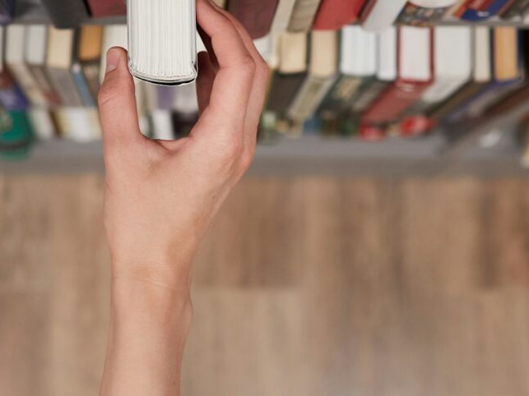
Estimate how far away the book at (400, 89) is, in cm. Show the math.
Endpoints: (423, 27), (383, 126)
Physical size ≈ 15.3 cm
Apparent size = √((423 - 383)² + (126 - 27)²) = 107 px
Focal length ≈ 780 px
Depth = focal length · physical size / apparent size = 780 · 15.3 / 107 = 111.5 cm
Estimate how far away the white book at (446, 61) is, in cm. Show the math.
Endpoints: (451, 25), (436, 104)
Physical size ≈ 11.4 cm
Apparent size = √((451 - 436)² + (104 - 25)²) = 80 px
Depth = focal length · physical size / apparent size = 780 · 11.4 / 80 = 111.2 cm
